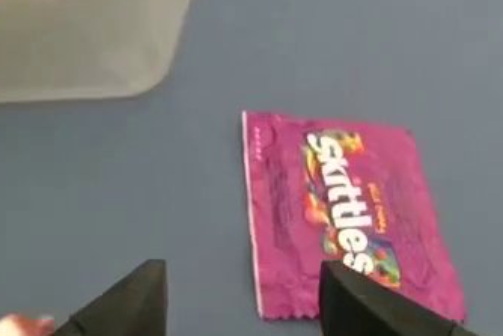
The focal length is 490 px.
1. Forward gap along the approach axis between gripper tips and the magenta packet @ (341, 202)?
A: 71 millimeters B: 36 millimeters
A
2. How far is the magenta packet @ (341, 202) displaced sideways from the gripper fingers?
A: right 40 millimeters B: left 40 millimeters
A
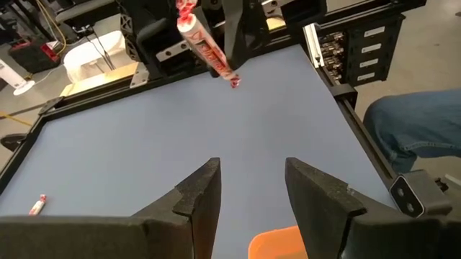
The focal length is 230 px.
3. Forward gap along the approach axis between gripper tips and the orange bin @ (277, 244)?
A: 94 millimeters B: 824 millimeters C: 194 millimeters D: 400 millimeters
A
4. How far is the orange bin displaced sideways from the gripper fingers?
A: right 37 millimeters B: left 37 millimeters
A
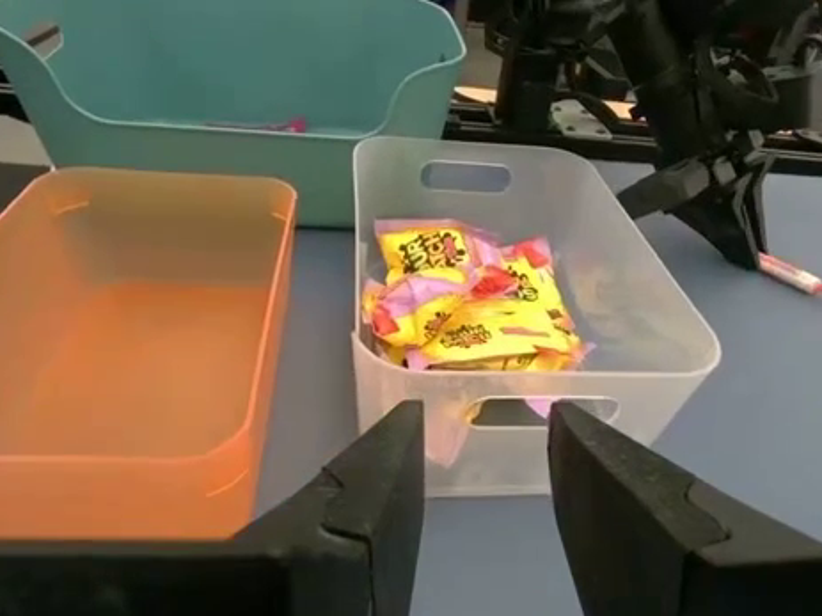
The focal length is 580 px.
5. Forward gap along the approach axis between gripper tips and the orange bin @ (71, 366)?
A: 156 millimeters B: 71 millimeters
A
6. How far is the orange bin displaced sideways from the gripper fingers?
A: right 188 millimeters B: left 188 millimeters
B
